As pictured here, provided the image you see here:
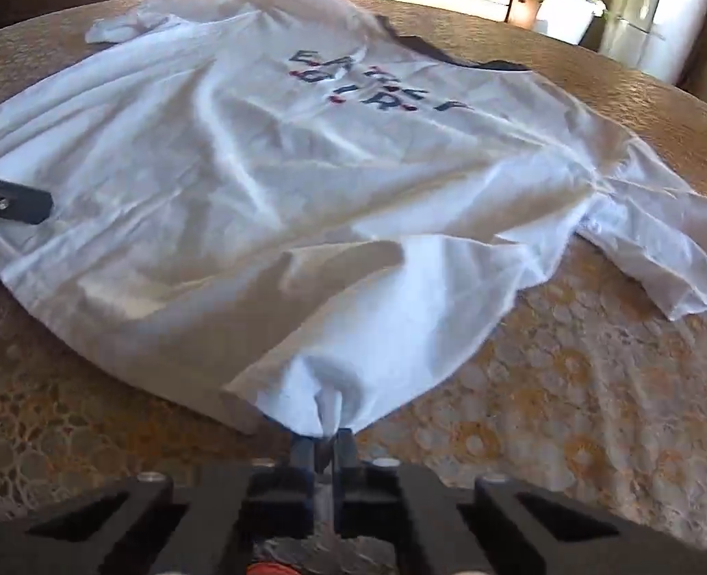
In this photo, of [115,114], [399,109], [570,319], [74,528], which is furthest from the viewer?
[399,109]

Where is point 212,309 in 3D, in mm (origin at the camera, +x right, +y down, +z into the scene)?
(-49, 7, 173)

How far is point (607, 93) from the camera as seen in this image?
0.49m

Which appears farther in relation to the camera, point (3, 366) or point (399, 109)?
point (399, 109)

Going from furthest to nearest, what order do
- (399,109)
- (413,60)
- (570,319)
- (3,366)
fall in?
(413,60) → (399,109) → (570,319) → (3,366)

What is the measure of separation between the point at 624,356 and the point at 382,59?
0.34m

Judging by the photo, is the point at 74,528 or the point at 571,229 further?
the point at 571,229

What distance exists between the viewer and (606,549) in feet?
0.21

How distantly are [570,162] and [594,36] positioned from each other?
1889 millimetres

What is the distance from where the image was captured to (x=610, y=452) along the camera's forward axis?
0.595 feet

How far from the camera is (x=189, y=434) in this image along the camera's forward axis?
163 millimetres

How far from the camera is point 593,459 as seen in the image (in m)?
0.18

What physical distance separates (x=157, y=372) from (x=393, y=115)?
0.824ft

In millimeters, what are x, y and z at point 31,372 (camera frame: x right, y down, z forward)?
(-127, 32, 170)

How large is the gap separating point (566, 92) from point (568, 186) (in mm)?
196

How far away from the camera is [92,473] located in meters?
0.15

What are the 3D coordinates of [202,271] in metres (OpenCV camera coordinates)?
(-0.059, -0.007, 0.193)

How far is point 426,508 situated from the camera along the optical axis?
78 mm

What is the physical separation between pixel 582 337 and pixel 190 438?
0.18 metres

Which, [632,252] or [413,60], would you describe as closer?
[632,252]

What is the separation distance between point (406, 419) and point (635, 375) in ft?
0.41

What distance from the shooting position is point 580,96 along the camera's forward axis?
461 mm

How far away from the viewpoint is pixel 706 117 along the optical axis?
0.54m
